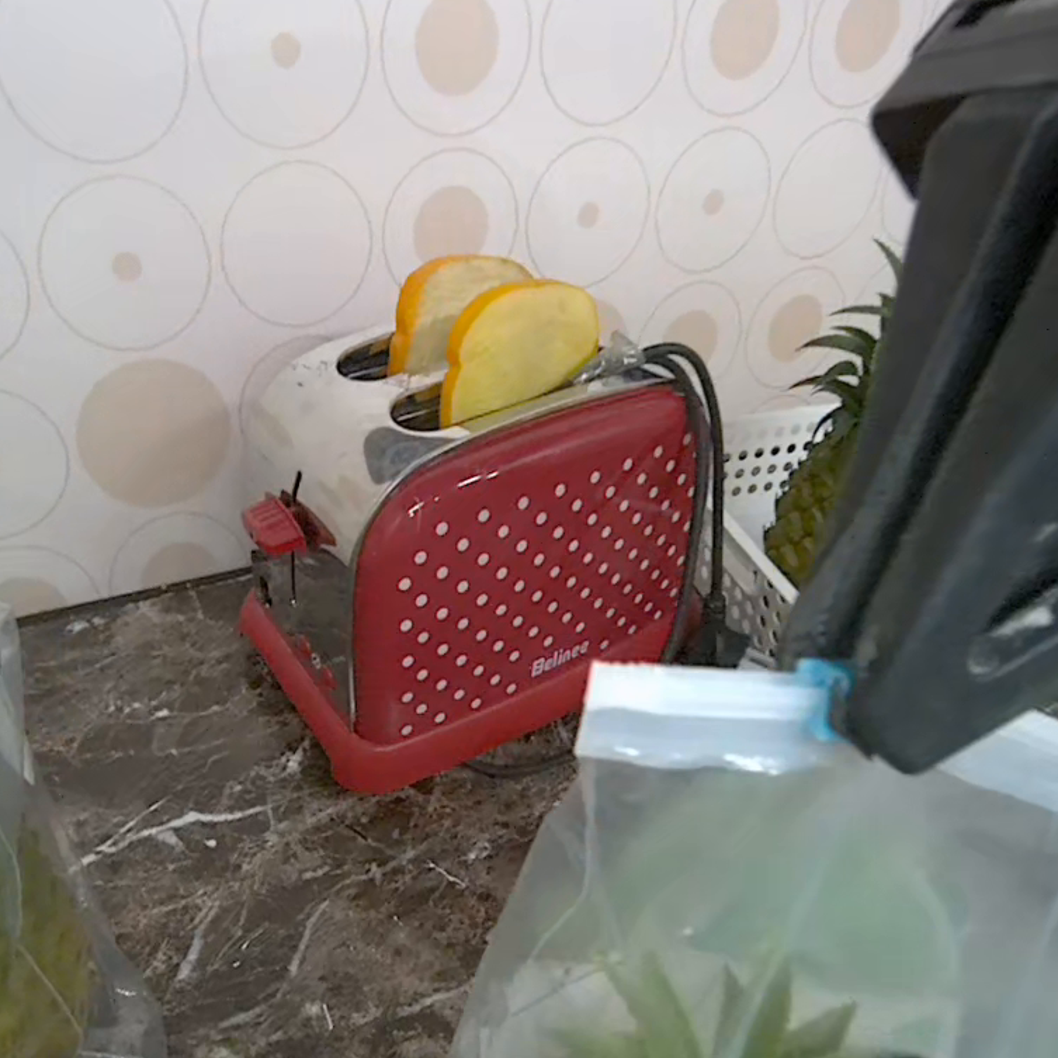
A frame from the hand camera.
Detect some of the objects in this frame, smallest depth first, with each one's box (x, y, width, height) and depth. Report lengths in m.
- red polka dot toaster: [240, 333, 457, 461]; 0.480 m
- yellow bread slice: [440, 281, 161, 145]; 0.508 m
- yellow bread slice: [389, 256, 144, 121]; 0.538 m

